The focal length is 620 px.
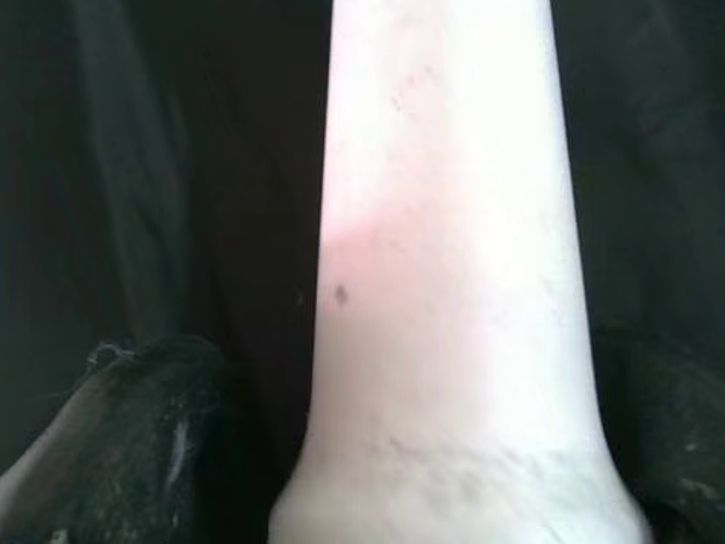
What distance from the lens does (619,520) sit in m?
0.066

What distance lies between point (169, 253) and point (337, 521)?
0.218ft

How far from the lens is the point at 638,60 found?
0.343ft

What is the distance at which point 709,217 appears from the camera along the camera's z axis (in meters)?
0.099

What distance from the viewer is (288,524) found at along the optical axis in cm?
6.7

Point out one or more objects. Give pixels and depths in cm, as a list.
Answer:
- white table leg (448, 276): 7.4 cm

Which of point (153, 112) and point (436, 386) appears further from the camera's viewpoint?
point (153, 112)

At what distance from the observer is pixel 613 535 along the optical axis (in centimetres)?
6.5

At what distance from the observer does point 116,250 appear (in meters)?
0.116

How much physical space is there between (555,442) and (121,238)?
0.087 metres

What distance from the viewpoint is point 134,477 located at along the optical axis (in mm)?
63

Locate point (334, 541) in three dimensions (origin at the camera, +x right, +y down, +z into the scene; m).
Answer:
(-0.003, 0.028, 0.064)

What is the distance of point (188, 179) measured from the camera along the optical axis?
0.117 meters

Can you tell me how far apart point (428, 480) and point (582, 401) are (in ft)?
0.070

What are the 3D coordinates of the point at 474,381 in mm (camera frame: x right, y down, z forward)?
(13, 12, 70)

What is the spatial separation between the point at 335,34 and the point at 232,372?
53 millimetres

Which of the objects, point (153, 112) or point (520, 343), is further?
point (153, 112)

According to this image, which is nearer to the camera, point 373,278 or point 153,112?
point 373,278
